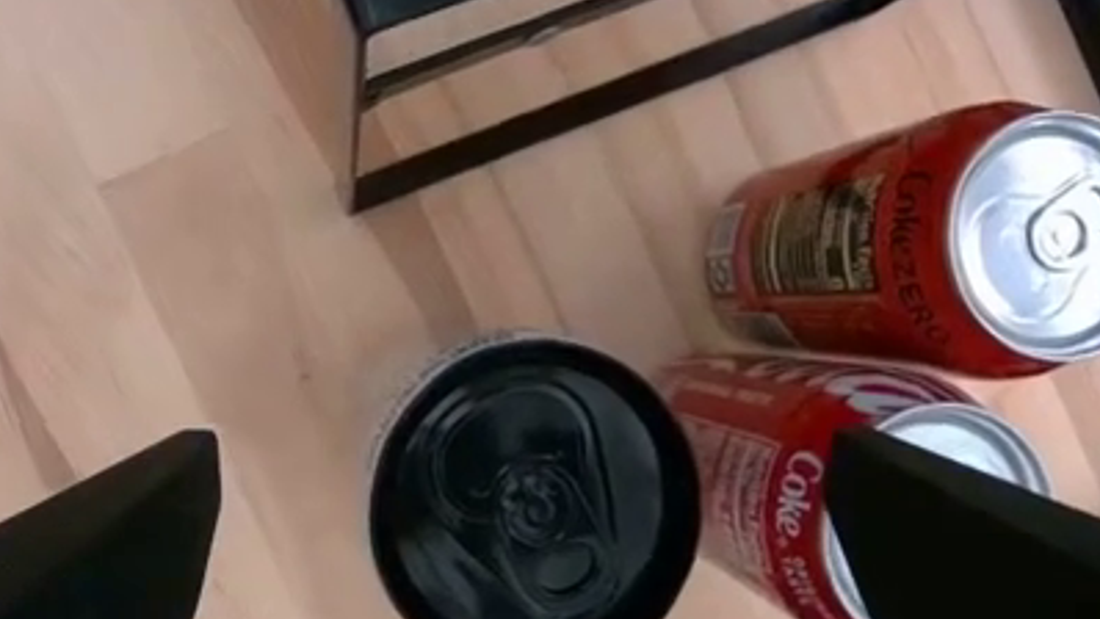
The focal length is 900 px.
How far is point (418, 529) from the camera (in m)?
0.145
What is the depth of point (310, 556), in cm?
29.3
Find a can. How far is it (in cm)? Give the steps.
Pixel: (957, 247)
Edges: (903, 129), (980, 375)
Size in the image = √((980 - 903)² + (375 - 129)²) = 258 px
Actual size ≈ 6.0 cm
Distance from the camera = focal length · actual size / size in the image = 900 · 6.0 / 258 = 20.9 cm
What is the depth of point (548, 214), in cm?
30.5
